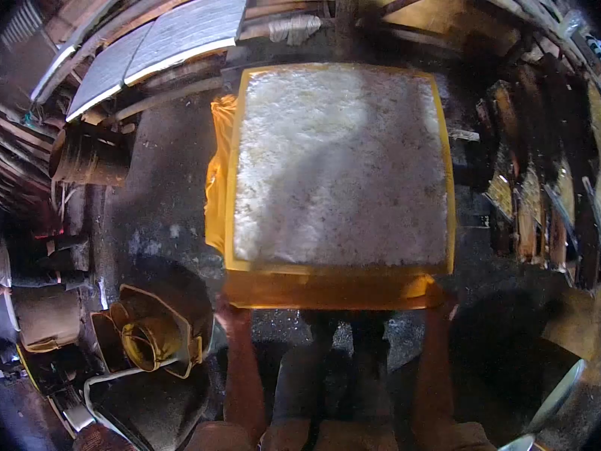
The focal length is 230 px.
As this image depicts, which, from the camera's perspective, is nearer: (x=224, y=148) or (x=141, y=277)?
(x=224, y=148)

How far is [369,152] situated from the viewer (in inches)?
20.01

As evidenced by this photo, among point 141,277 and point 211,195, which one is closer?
point 211,195

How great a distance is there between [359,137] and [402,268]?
0.325m

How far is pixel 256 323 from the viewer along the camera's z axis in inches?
45.40

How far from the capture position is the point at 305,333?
1.092m

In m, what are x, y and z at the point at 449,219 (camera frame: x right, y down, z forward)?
(0.364, -0.014, 0.481)

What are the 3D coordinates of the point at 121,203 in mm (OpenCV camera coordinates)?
(-1254, -159, 1260)

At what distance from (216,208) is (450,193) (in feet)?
2.123

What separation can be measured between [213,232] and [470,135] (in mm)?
1014

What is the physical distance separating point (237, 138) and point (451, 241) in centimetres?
59.3

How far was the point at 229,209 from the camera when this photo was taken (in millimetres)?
547

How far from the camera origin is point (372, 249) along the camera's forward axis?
0.501 meters

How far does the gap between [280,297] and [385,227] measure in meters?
0.317

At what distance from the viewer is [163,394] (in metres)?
0.787

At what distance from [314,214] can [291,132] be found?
20.7 cm

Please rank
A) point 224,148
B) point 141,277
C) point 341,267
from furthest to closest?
point 141,277 > point 224,148 > point 341,267

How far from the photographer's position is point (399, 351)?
1.019 m

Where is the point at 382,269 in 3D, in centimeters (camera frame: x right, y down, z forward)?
(18.7, 10.0, 50.2)

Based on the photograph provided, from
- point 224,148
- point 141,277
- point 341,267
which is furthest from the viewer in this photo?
point 141,277

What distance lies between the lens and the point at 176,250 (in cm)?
120.6

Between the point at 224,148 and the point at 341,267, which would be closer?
the point at 341,267

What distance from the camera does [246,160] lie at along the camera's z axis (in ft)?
1.784
